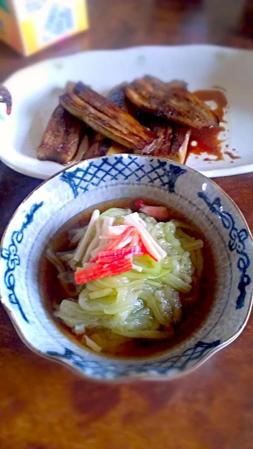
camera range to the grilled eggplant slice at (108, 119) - 12.0 inches
